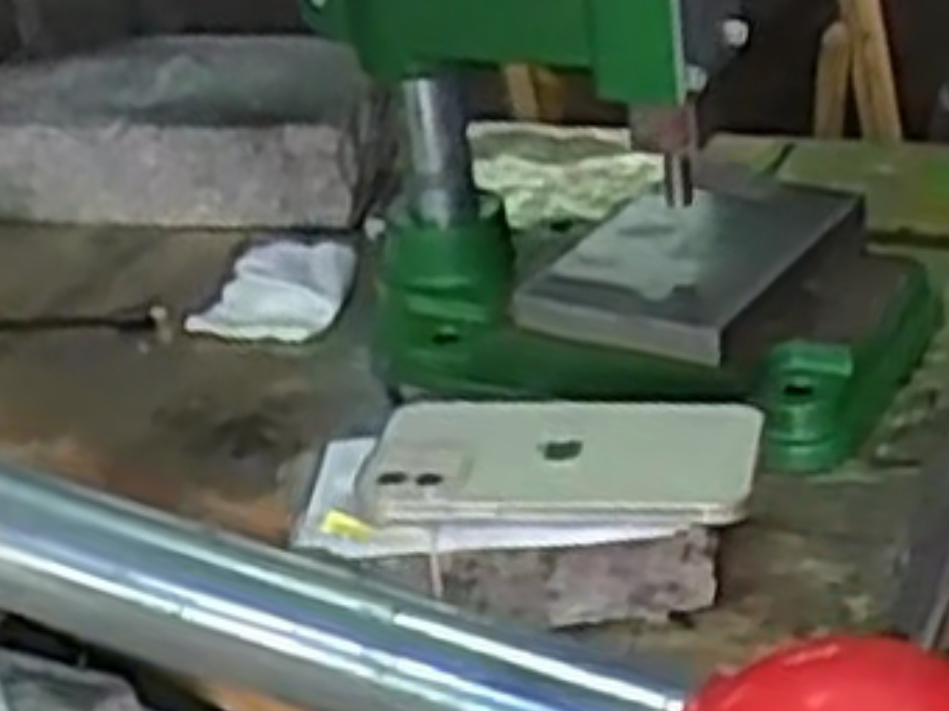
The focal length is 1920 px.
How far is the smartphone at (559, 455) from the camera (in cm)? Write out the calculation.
Edge pixels: (364, 465), (758, 465)
Actual span parallel to the image plane: about 14.9 cm
Span in pixels = 758 - 364 = 394 px
Depth = focal length * actual span / span in pixels = 1920 * 14.9 / 394 = 72.6 cm
